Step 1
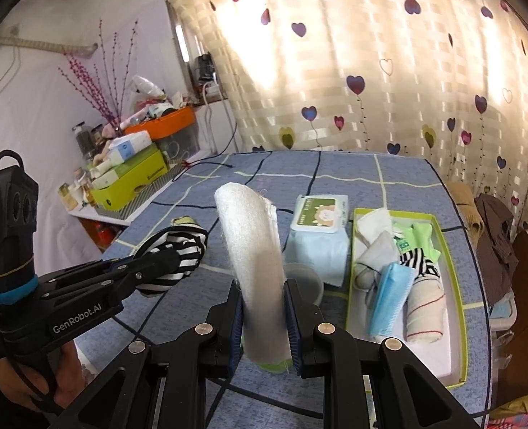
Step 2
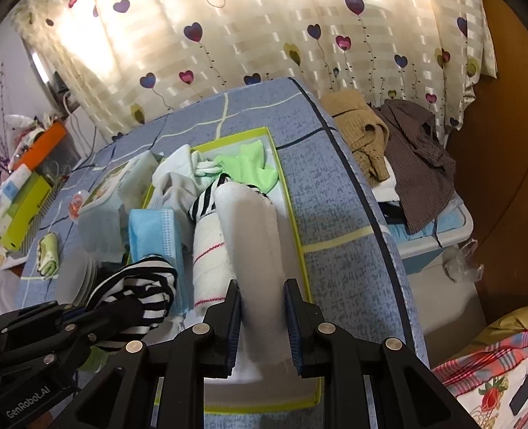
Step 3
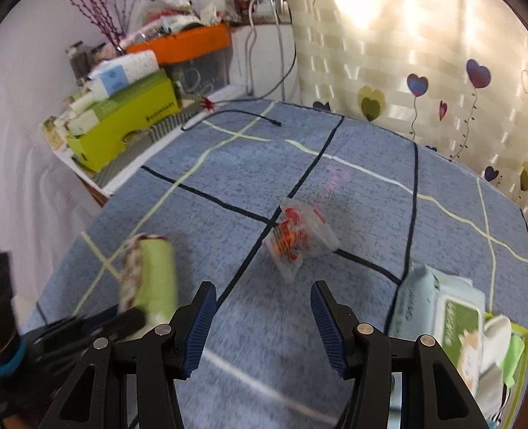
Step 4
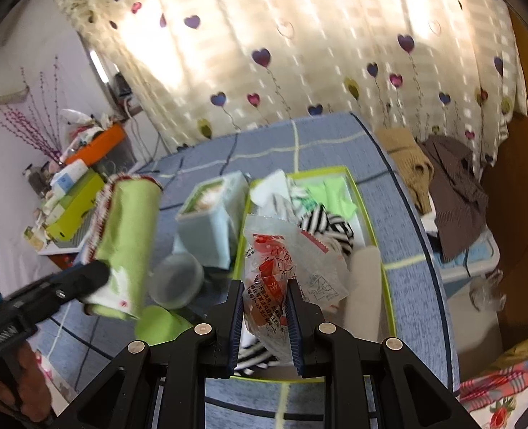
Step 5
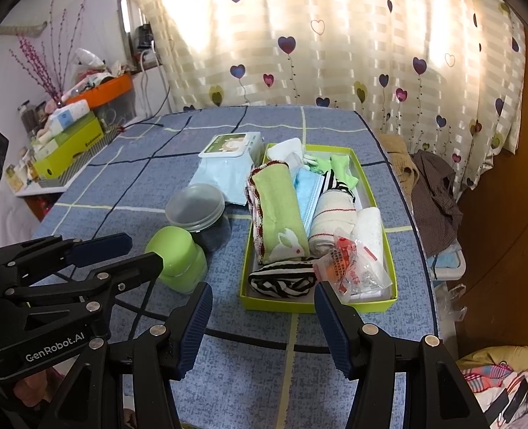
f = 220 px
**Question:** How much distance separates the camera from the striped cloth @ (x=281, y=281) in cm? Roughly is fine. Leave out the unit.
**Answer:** 19

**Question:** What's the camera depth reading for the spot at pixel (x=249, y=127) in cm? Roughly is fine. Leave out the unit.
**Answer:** 52

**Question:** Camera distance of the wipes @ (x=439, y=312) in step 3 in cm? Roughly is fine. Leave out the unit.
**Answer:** 12

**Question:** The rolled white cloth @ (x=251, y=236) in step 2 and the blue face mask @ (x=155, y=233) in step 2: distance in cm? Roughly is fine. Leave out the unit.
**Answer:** 8

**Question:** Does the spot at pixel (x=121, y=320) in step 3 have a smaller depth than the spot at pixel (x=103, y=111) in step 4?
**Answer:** yep

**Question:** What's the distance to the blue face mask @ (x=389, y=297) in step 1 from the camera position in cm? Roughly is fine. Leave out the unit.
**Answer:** 19

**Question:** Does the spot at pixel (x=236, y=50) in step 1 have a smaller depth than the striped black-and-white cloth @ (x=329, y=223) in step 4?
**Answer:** nope

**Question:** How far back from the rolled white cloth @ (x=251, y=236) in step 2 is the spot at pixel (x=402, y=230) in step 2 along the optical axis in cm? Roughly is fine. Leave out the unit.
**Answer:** 38

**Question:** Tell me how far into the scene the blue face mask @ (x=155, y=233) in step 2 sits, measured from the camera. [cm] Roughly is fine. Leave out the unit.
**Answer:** 14

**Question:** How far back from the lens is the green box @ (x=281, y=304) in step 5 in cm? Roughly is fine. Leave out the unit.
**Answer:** 19

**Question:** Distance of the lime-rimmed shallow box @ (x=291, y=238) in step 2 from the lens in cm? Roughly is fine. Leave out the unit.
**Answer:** 16

